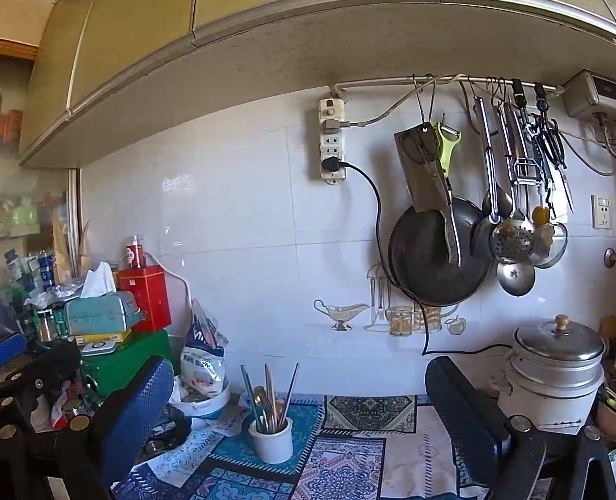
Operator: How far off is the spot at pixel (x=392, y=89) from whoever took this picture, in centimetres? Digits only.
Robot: 61.7
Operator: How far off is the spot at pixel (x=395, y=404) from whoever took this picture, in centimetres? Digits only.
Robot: 68.1
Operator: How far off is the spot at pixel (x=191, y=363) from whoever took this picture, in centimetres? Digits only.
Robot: 71.2
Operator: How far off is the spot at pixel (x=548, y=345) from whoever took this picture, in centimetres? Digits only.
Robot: 42.1
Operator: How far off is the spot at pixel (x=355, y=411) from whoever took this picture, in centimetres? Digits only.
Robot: 70.1
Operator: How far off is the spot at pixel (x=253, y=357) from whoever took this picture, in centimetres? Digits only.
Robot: 79.2
